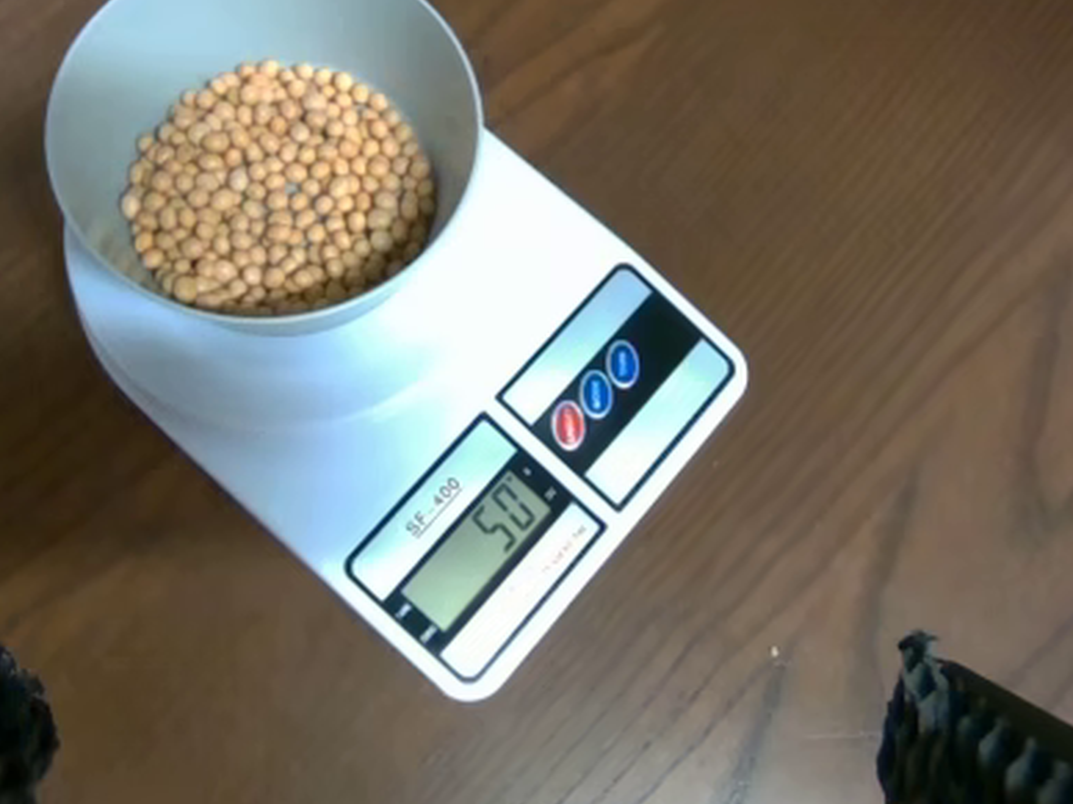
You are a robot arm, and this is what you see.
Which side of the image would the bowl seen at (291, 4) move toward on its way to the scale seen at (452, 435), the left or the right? right
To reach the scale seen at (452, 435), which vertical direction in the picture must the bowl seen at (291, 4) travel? down
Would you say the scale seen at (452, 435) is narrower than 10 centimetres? nope
